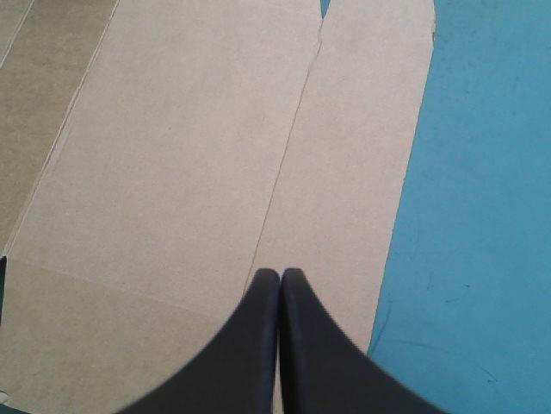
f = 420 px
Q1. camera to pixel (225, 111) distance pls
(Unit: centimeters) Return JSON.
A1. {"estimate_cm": 36.3}

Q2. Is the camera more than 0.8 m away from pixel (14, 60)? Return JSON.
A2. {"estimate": false}

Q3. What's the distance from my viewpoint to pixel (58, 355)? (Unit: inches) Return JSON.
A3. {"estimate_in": 12.4}

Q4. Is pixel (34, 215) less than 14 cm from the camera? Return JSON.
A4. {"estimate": false}

